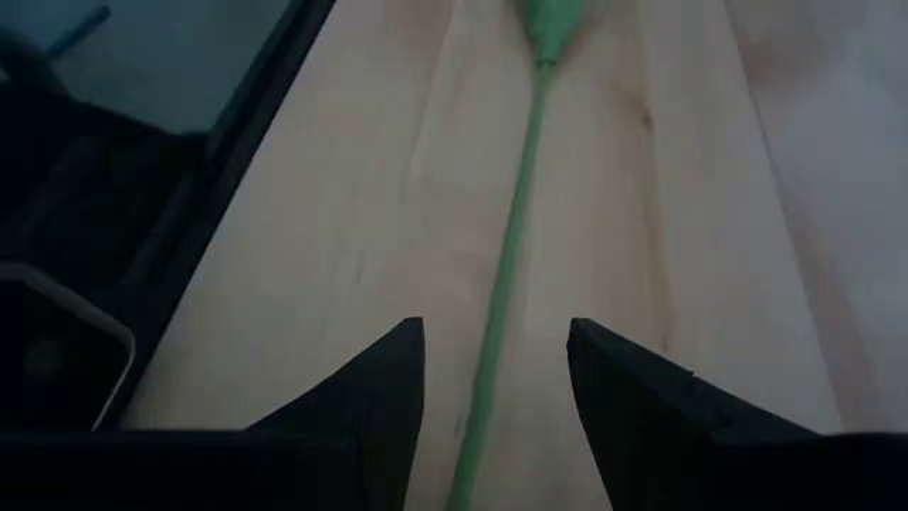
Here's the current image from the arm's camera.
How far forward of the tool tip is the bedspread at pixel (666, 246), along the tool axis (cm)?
can't see any bedspread
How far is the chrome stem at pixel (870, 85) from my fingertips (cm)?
not visible
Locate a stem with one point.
(501, 320)
